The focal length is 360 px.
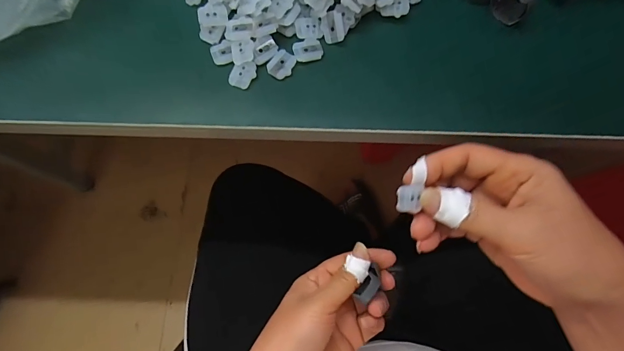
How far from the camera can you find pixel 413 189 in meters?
0.22

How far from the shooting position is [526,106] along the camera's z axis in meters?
0.37

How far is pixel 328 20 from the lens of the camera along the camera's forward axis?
10.46 inches

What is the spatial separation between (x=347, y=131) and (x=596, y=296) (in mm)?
174

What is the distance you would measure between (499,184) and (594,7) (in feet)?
0.66

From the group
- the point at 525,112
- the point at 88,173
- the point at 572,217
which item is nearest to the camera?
the point at 572,217

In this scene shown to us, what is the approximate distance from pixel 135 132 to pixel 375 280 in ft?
0.70

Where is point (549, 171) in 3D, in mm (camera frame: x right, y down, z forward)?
(140, -2, 210)

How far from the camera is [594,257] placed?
198 mm

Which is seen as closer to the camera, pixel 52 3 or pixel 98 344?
pixel 52 3

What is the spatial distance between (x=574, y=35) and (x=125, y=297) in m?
1.05

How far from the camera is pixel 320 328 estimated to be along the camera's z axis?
0.849ft

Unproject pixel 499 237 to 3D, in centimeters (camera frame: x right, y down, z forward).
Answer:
(10.7, 3.5, 20.3)

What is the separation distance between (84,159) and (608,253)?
1128 millimetres

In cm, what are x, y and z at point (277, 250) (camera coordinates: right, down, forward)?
(-6.3, 13.6, 64.4)

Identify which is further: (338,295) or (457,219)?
(338,295)

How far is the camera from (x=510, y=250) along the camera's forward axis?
201mm

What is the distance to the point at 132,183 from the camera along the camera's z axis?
39.93 inches

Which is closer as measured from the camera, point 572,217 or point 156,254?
point 572,217

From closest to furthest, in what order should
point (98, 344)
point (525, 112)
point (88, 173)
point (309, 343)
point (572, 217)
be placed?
point (572, 217)
point (309, 343)
point (525, 112)
point (98, 344)
point (88, 173)

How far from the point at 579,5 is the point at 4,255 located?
147.1cm

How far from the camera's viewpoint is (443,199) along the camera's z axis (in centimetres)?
21.9

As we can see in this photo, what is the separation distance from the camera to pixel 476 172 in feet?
0.74
